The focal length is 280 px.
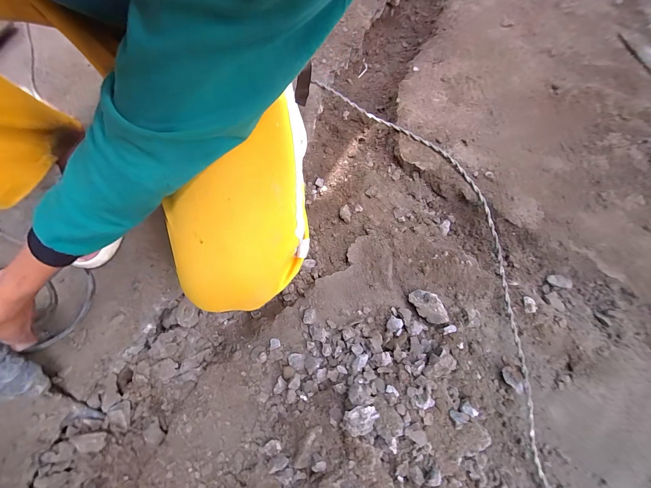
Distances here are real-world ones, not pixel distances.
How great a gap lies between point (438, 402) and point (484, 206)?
1.268 ft

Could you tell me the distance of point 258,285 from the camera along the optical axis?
0.314 meters

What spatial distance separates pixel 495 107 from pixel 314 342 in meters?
0.661

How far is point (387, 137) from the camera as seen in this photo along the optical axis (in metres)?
0.670

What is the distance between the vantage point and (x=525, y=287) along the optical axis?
542mm

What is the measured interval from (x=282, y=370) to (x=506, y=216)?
0.527 m

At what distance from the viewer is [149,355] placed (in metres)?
0.494

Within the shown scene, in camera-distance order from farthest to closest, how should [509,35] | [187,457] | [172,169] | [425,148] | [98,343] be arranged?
[509,35], [425,148], [98,343], [187,457], [172,169]

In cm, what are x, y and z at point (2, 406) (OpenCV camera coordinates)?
(-51.0, 25.7, 44.6)

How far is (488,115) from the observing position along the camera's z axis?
65.7cm

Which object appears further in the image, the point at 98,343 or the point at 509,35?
the point at 509,35

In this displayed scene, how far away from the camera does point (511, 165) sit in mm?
616

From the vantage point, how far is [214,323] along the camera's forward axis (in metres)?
0.525

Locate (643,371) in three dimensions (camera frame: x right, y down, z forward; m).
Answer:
(0.526, 0.211, 0.467)

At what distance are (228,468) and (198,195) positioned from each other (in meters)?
0.418

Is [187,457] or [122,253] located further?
[122,253]

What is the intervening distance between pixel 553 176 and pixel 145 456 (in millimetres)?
934

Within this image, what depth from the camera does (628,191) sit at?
0.580 meters

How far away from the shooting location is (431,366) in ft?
1.420

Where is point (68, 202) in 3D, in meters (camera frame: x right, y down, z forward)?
(-0.261, -0.042, 0.286)

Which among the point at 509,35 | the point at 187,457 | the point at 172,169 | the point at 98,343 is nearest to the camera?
the point at 172,169

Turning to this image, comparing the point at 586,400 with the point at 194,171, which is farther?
the point at 586,400

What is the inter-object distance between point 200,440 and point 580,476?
0.589m
